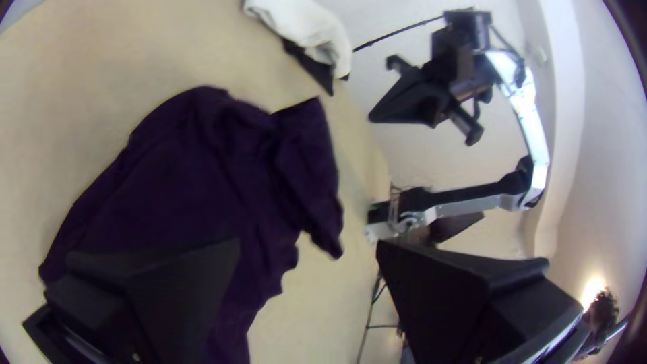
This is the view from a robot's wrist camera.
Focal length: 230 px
Prompt: What's the depth of the point at (426, 309) in this frame?
A: 4.9 inches
B: 3.5 inches
C: 2.5 inches
Response: C

Prompt: So how far away from us is the point at (244, 344) in this picture?
A: 15.6 inches
B: 7.8 inches
Response: B

Prompt: Estimate the distance from the camera to the point at (252, 212).
A: 16.4 inches
B: 5.3 inches
C: 9.3 inches
Response: C

Prompt: Which of the point at (268, 219) and the point at (391, 248) is the camera farther from?
A: the point at (268, 219)
B: the point at (391, 248)
Response: A

Prompt: From the camera, how far is the point at (358, 123)?
A: 23.7 inches
B: 37.6 inches
Response: A

Prompt: Estimate how far from the lens the point at (267, 249) is.
A: 17.9 inches
B: 9.5 inches
Response: B

